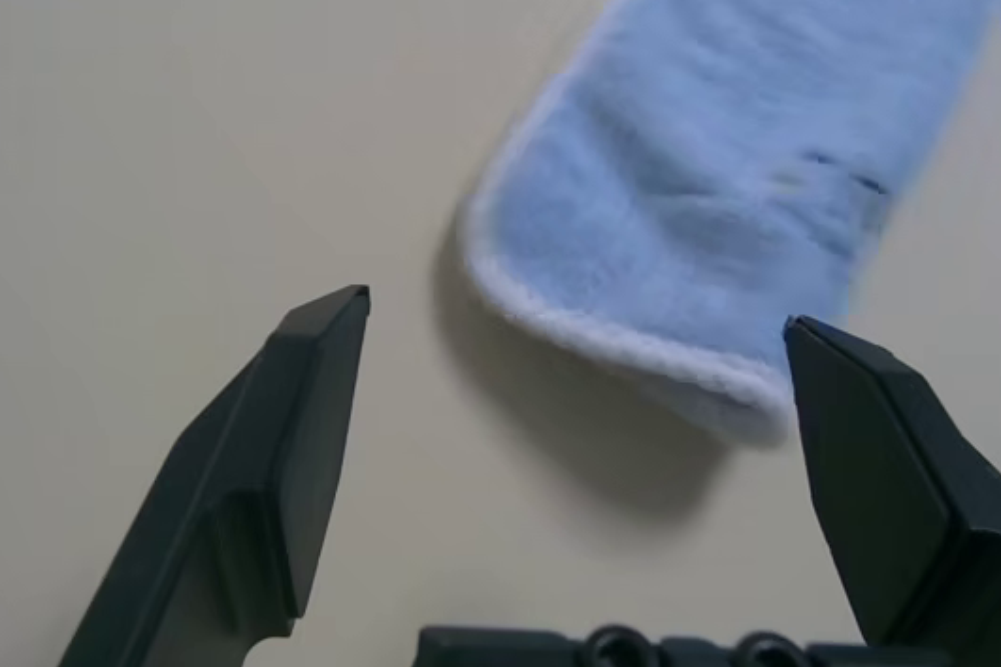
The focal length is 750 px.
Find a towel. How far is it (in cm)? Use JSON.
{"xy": [694, 189], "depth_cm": 21.8}
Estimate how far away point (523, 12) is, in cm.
26.6
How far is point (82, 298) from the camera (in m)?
0.20
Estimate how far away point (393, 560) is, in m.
0.18
